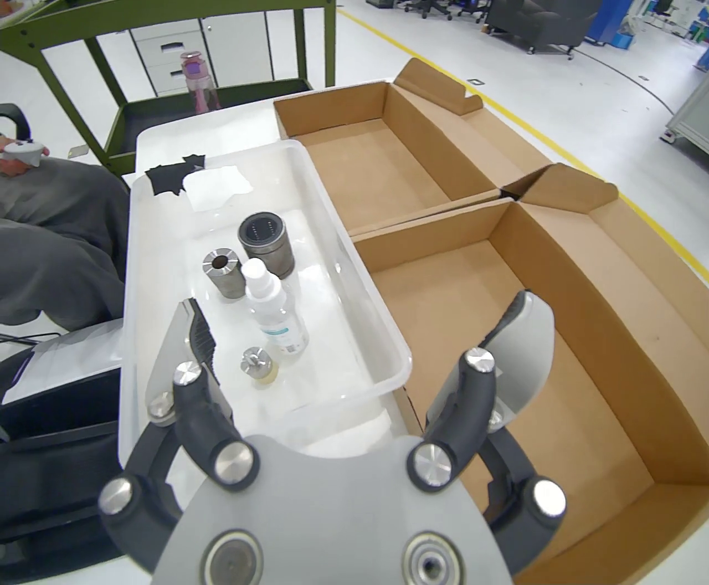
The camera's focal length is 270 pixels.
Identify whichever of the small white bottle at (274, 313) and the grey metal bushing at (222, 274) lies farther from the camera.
The grey metal bushing is the farther one.
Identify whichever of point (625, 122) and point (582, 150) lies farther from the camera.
Point (625, 122) is the farther one.
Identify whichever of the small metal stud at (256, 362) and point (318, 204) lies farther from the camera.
Point (318, 204) is the farther one.
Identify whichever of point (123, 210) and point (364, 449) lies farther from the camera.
Point (123, 210) is the farther one.
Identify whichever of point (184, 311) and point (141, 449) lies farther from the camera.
Point (184, 311) is the farther one.
